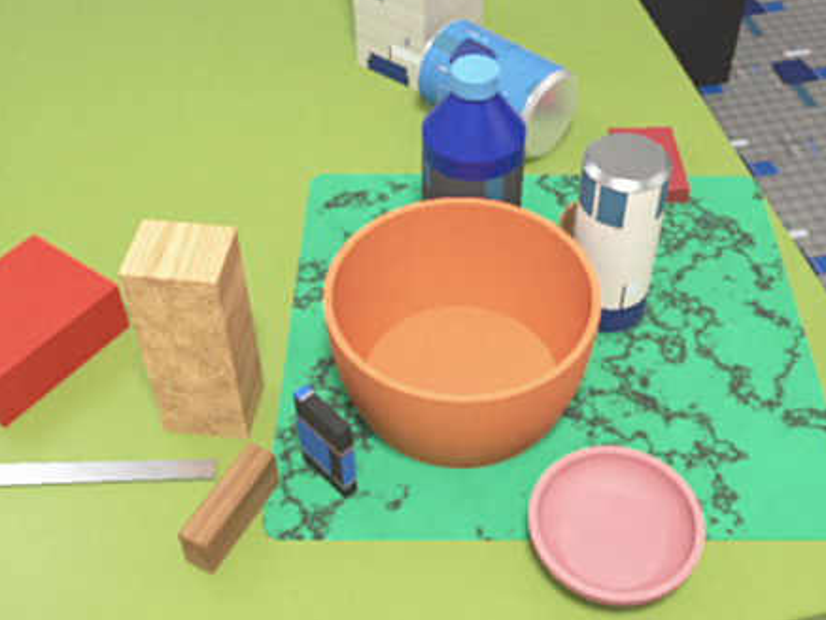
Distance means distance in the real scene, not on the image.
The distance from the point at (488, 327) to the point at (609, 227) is 119 millimetres.
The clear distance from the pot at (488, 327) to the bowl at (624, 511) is 20 millimetres.
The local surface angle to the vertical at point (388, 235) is 2°.
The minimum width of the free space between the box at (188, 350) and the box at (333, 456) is 37 millimetres.
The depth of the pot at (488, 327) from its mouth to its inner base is 82 millimetres.
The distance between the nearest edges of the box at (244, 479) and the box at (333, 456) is 20 millimetres.
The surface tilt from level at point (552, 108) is 90°.
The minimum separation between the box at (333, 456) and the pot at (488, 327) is 20 millimetres.
